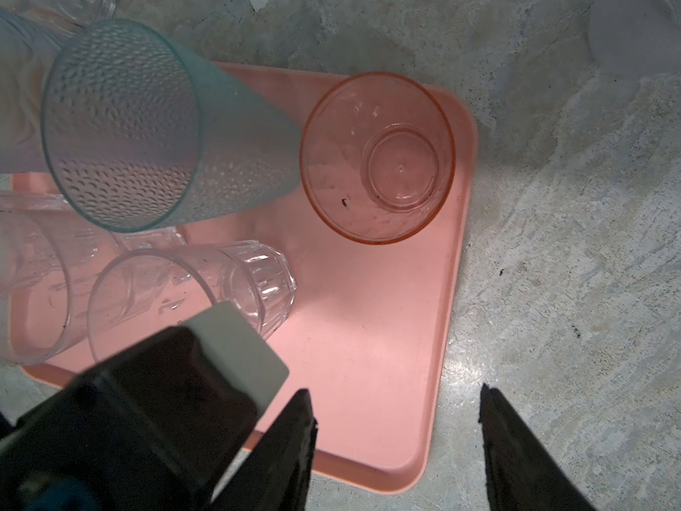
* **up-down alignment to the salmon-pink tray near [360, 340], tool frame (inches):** 3.8 down
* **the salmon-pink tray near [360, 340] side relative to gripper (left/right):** left
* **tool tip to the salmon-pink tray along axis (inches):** 4.7
